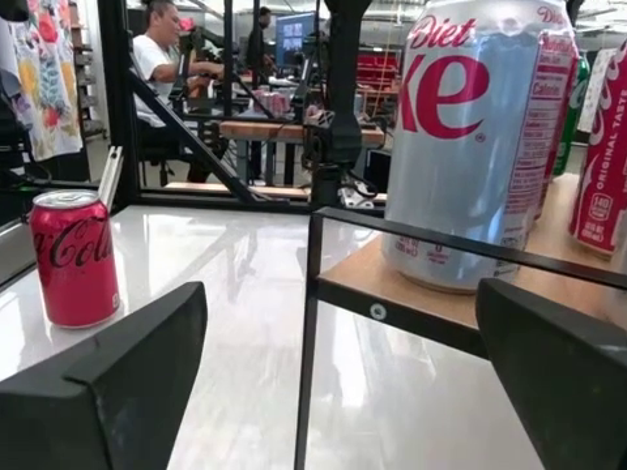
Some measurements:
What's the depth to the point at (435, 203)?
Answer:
About 17.5 centimetres
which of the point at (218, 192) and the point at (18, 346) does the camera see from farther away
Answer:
The point at (218, 192)
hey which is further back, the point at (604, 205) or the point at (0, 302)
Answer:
The point at (0, 302)
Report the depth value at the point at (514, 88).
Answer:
About 15.5 centimetres
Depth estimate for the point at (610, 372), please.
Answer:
About 6.6 centimetres
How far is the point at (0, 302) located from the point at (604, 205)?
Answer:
About 56.0 centimetres
